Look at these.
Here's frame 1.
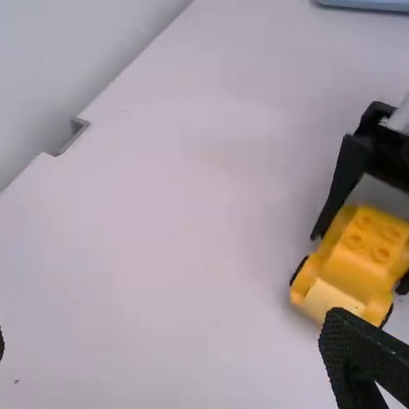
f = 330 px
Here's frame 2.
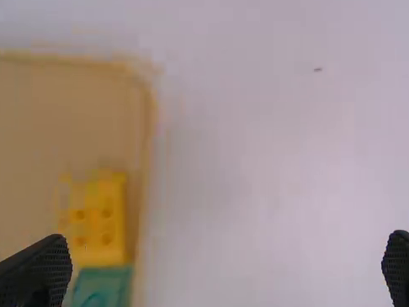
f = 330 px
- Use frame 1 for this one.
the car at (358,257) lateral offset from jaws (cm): 13 to the right
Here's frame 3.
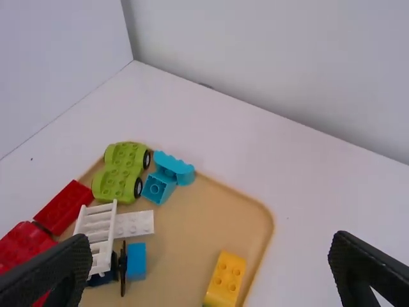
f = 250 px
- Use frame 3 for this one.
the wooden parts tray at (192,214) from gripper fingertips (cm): 25
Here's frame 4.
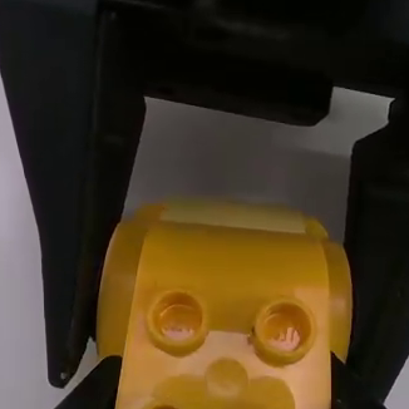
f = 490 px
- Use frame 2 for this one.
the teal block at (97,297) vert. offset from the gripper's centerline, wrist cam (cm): 12 down
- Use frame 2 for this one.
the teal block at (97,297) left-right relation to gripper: left
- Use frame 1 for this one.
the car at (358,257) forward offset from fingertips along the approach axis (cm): 11
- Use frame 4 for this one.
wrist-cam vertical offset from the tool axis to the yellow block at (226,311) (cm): 2 up
